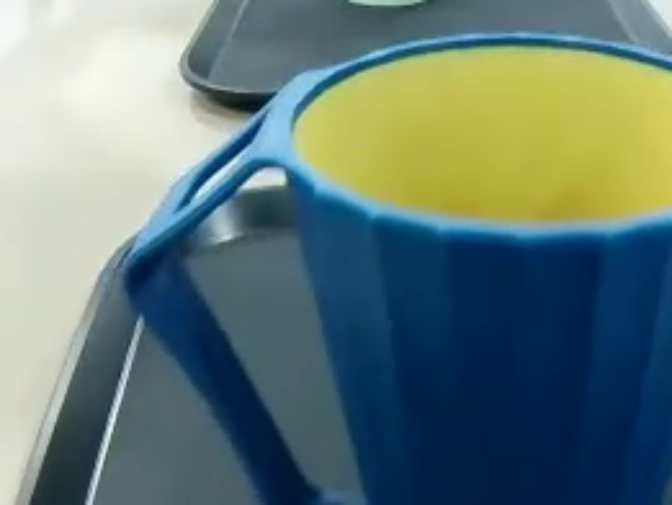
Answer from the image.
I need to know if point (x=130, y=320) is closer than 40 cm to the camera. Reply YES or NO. YES
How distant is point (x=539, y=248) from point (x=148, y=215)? 28.6 cm
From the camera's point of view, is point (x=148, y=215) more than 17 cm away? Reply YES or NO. YES
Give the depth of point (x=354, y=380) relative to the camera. 15.2 cm
